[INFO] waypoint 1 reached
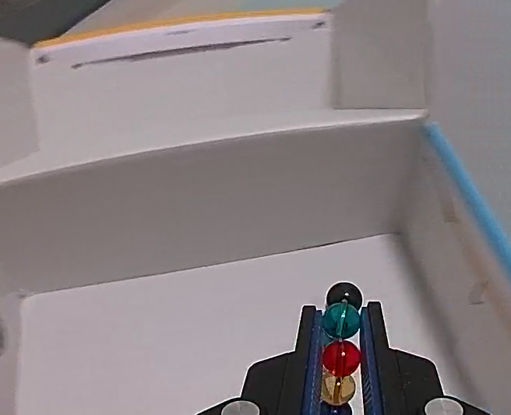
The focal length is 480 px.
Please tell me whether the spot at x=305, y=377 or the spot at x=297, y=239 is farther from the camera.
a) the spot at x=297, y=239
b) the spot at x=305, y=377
a) the spot at x=297, y=239
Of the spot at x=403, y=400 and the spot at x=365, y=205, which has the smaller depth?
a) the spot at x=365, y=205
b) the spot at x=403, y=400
b) the spot at x=403, y=400
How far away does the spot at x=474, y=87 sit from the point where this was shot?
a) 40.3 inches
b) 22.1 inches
b) 22.1 inches
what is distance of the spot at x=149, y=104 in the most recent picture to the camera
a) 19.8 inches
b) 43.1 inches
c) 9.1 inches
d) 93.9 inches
a) 19.8 inches
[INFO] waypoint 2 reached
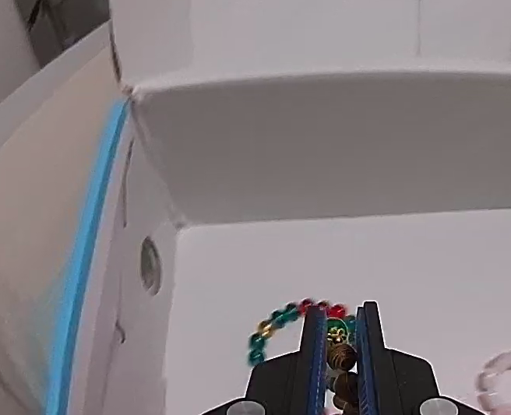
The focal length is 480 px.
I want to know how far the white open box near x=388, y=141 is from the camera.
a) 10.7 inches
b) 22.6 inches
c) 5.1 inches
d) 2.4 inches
a) 10.7 inches
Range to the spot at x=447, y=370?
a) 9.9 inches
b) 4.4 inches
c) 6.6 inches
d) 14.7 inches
a) 9.9 inches
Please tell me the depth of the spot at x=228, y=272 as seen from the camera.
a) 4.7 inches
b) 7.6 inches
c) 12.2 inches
c) 12.2 inches
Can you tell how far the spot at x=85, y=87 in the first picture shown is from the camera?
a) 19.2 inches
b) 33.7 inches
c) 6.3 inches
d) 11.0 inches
a) 19.2 inches
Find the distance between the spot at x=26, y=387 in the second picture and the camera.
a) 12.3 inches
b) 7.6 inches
a) 12.3 inches
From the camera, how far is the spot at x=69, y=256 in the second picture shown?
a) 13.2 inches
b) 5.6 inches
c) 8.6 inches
a) 13.2 inches
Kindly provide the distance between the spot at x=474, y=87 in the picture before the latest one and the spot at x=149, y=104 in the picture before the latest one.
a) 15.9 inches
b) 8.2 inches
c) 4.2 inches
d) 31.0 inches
a) 15.9 inches
